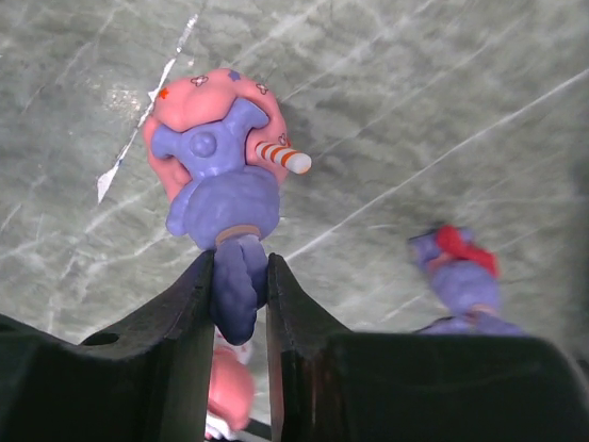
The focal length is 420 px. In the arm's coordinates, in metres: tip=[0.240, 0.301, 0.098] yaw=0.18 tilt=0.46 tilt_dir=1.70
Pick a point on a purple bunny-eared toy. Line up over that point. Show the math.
Purple bunny-eared toy: at (462, 272)
Going straight down, the gripper lands at: (241, 263)
Error right in the image ≈ 0.110 m
Error up in the image ≈ -0.036 m
Image right, in the arm's axes = (cos(yaw), sin(yaw)) = (cos(0.18), sin(0.18)) = (0.984, 0.179)
Image up, in the arm's axes = (-sin(yaw), cos(yaw)) = (-0.179, 0.984)
Move = error right × image right + error up × image up = 0.110 × (0.984, 0.179) + (-0.036) × (-0.179, 0.984) = (0.115, -0.016) m
New position = tip + move = (0.240, 0.301) + (0.115, -0.016) = (0.355, 0.285) m
Length of the move = √(0.115² + (-0.016)²) = 0.116 m
Lined up before moving (within 0.02 m)? 0.116 ≥ 0.02, so no
